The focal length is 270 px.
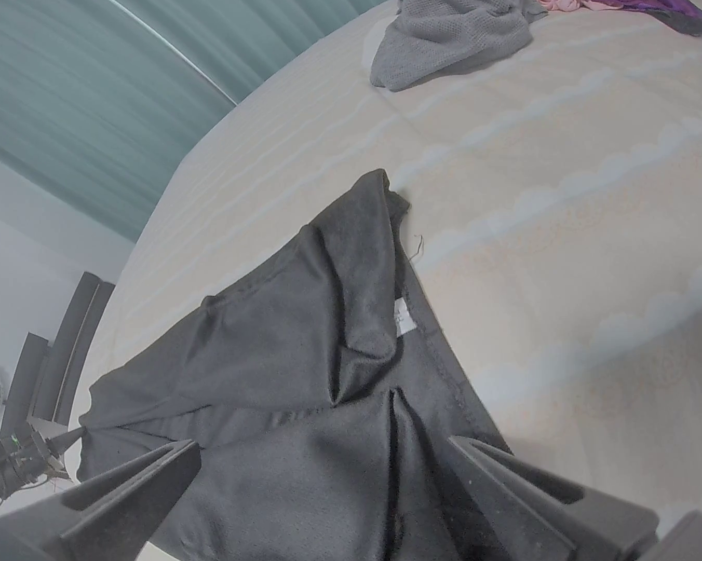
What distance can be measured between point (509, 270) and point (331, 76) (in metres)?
0.494

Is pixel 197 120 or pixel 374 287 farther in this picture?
pixel 197 120

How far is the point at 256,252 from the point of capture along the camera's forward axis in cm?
24.9

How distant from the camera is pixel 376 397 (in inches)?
4.42

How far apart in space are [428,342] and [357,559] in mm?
98

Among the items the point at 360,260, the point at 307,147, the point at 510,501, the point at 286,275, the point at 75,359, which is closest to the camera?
the point at 510,501

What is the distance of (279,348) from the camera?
14.6 centimetres

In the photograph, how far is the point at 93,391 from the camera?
322 mm

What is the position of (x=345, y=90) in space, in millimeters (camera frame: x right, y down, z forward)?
(-1, -274, 349)

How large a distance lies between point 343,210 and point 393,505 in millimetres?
157

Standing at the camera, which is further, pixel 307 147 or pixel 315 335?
pixel 307 147

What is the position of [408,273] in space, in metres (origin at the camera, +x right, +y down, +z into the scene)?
(0.031, -0.004, 0.146)

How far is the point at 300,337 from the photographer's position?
0.463 ft

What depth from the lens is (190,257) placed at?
35.5cm

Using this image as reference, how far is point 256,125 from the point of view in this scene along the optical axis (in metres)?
0.541

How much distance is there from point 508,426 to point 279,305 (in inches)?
5.40

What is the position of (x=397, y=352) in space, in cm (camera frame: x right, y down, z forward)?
(2.3, 3.4, 12.6)

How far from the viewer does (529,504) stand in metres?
0.045

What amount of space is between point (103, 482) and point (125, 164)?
221.5 centimetres

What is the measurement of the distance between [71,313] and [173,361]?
2.271 meters

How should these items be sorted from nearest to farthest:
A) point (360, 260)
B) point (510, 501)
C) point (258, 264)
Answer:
1. point (510, 501)
2. point (360, 260)
3. point (258, 264)

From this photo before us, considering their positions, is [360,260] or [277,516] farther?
[360,260]

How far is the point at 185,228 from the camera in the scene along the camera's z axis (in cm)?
45.0
